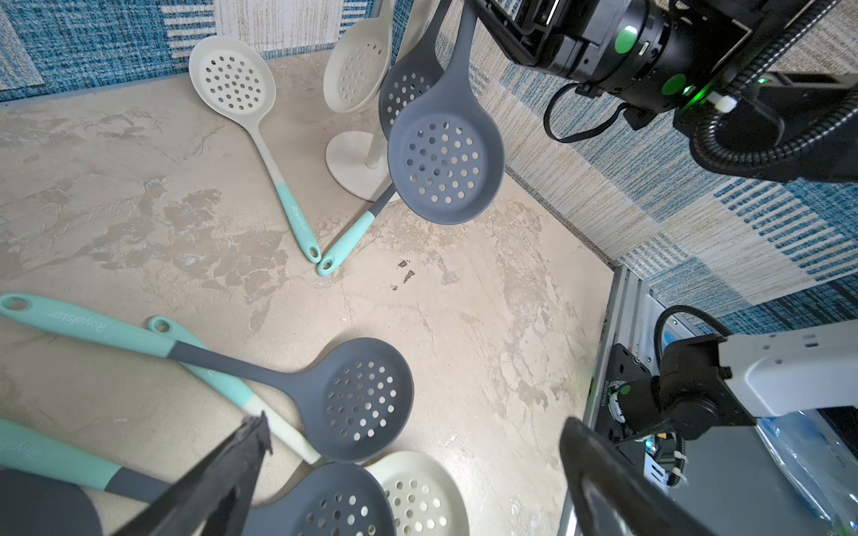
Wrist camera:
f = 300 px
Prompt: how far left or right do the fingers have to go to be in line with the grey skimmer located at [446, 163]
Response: right by 1.1 inches

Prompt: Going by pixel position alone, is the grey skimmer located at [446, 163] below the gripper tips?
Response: no

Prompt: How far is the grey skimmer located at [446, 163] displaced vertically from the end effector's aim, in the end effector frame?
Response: up by 1.6 inches

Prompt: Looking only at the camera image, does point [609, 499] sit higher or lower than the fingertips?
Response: lower

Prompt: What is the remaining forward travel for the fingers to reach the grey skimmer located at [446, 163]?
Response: 8.1 inches

